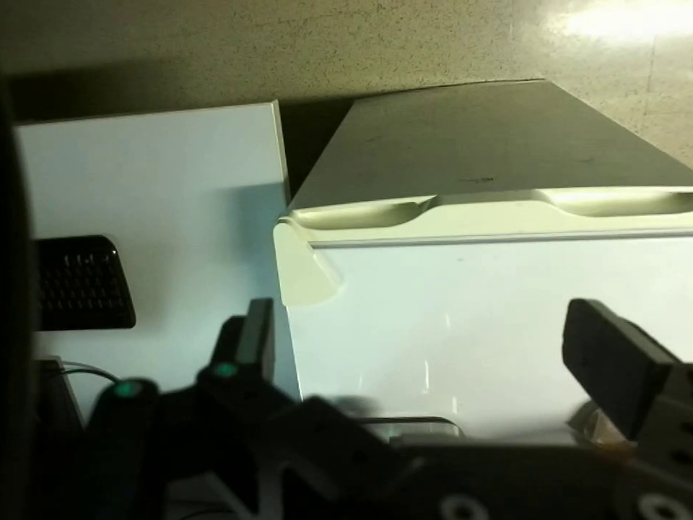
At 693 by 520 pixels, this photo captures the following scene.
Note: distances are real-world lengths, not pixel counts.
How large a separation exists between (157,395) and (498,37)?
1354mm

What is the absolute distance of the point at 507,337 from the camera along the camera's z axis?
639 mm

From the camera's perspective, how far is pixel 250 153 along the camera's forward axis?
72.2 cm

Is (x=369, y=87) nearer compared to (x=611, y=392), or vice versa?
(x=611, y=392)

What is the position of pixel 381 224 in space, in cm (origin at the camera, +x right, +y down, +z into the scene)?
(3.9, -4.0, 60.6)

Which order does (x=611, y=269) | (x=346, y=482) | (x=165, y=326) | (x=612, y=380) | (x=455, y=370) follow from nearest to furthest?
(x=346, y=482) < (x=612, y=380) < (x=611, y=269) < (x=455, y=370) < (x=165, y=326)

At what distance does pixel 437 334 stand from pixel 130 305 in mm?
504

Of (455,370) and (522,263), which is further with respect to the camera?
(455,370)

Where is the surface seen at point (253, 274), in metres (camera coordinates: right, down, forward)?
(-0.144, 0.022, 0.805)

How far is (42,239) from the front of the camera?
32.32 inches

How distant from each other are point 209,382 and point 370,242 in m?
0.511

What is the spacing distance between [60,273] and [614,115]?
1.275m

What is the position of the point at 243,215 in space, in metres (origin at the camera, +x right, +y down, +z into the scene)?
(-0.150, -0.065, 0.763)

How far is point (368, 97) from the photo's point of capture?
1367 millimetres

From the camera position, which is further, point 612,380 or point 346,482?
point 612,380

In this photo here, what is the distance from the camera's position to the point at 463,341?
0.651 m

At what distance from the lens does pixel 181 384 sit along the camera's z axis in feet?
3.026

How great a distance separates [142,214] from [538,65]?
3.286ft

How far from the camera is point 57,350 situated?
36.70 inches

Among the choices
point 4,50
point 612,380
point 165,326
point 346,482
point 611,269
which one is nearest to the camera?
point 346,482

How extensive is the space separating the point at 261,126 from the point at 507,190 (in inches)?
12.93

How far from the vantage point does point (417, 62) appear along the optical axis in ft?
4.320

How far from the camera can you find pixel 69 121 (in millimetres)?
739
